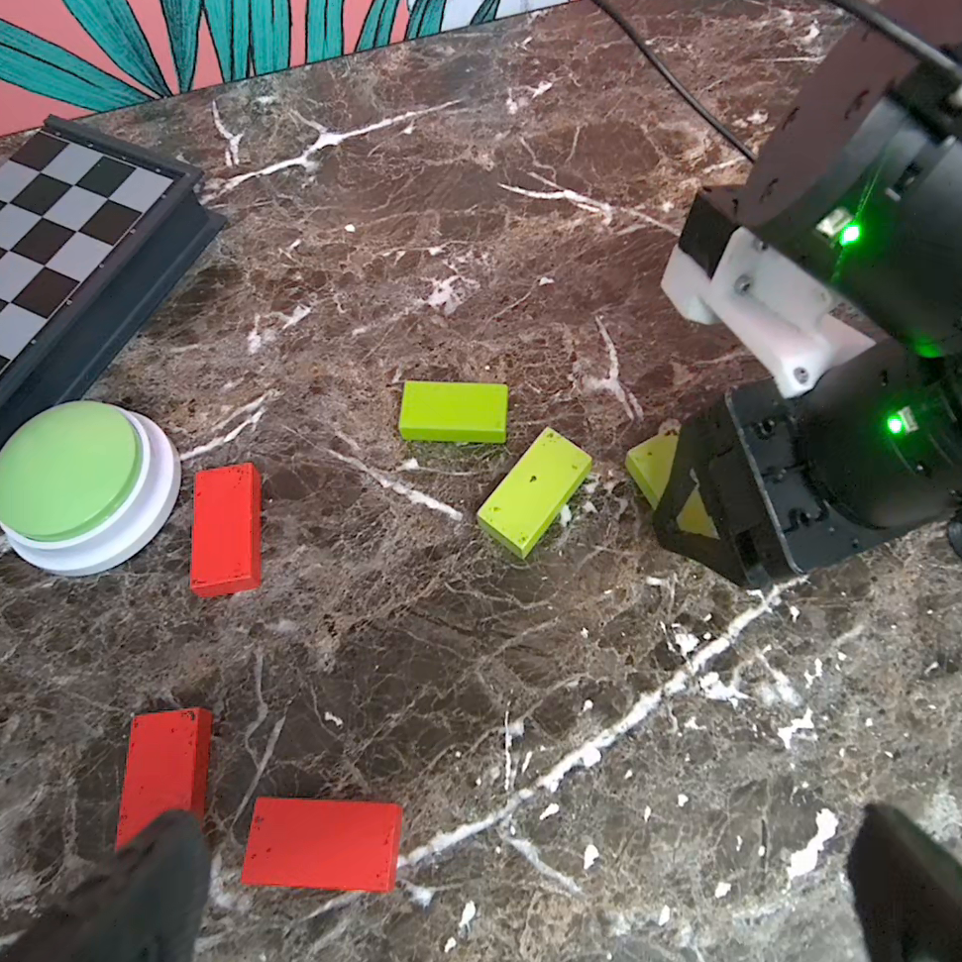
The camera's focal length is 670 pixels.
Prompt: Which way in the image would the green-topped button at x=68, y=464 need to slide to cover the red block at x=319, y=843, right or left?
Response: right

Prompt: Suppose the green-topped button at x=68, y=464 were carried across to the other side of the gripper. Would the gripper then be to the left of it, as the camera sees it?
Response: yes

Prompt: If an outpainting tool extended the scene outward past the red block at x=319, y=843, away from the lime green block at x=544, y=480, which border would grow, right or left?
Response: left

